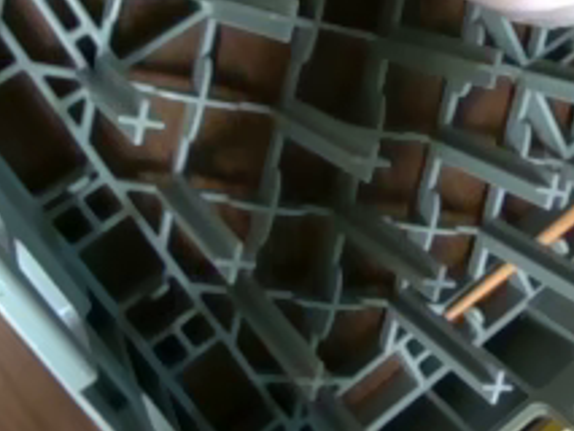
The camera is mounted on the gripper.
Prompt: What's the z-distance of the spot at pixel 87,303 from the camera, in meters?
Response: 0.325 meters.

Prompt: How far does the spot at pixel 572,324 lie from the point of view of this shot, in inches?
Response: 16.0 inches.

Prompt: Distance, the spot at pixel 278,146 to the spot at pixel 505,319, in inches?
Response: 5.9 inches.

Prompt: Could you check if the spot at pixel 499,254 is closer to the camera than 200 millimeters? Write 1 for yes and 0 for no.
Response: 0

